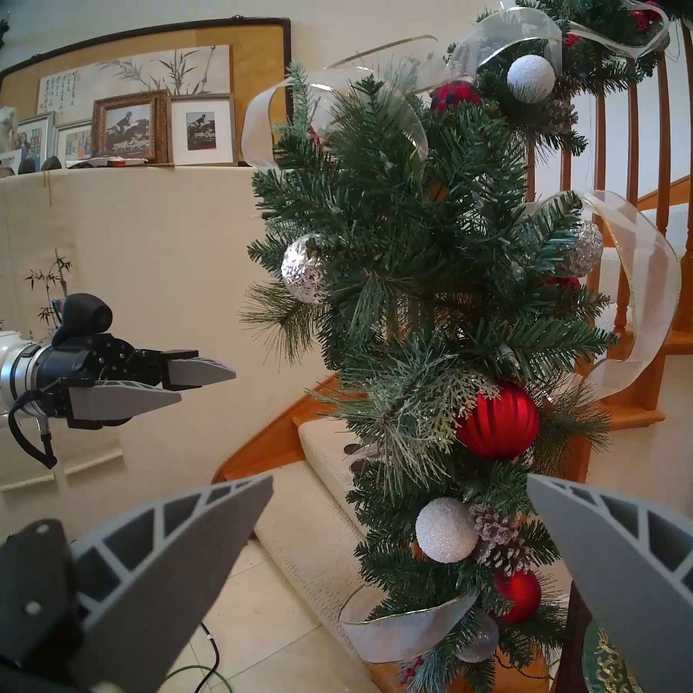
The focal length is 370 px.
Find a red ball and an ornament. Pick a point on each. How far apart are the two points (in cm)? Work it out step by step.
Red ball: at (501, 429), depth ~ 31.7 cm
Ornament: at (446, 532), depth ~ 37.7 cm
Gap across the image ~ 12.1 cm
Depth gap = 37.7 - 31.7 = 6.0 cm
Total distance = sqrt(gap across the image**2 + depth gap**2) = sqrt(12.1**2 + 6.0**2) = 13.5 cm
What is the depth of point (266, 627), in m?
1.152
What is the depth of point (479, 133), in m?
0.271
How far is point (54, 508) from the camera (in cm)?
121.9
